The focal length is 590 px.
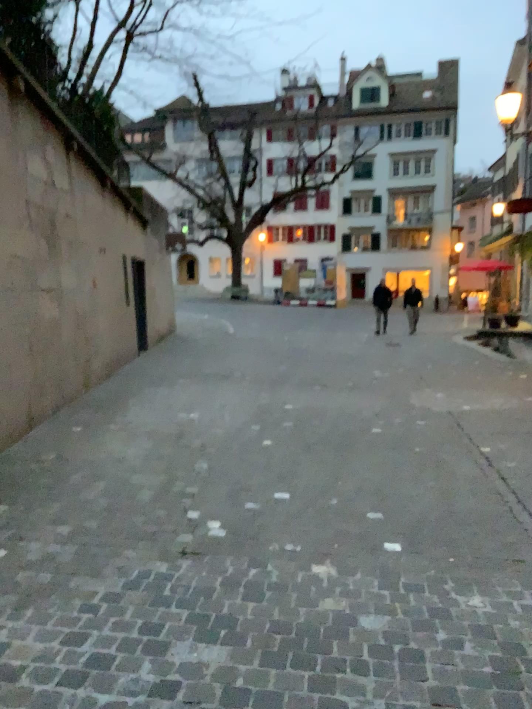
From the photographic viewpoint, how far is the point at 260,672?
2.09 meters

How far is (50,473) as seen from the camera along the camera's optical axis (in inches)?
159

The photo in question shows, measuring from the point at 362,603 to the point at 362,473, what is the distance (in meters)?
1.75

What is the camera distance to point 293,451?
473 centimetres

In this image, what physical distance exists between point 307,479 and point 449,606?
5.47 feet

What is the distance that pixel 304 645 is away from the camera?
88.3 inches

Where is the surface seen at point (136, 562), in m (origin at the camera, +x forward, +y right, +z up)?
(2.83, -0.62, -1.03)

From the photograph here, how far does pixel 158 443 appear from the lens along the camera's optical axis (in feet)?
15.8

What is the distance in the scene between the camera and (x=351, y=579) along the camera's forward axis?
274 cm

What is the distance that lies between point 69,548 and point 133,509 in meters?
0.54

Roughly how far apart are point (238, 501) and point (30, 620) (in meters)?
1.53

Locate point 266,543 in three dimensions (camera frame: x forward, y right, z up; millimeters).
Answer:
(3102, 6, -1027)

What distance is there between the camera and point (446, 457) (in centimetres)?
467

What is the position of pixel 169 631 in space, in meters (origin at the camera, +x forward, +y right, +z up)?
(2.30, -0.37, -1.11)

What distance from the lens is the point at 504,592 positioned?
266 centimetres

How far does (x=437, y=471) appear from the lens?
435cm

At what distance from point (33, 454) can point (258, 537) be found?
2.15 m
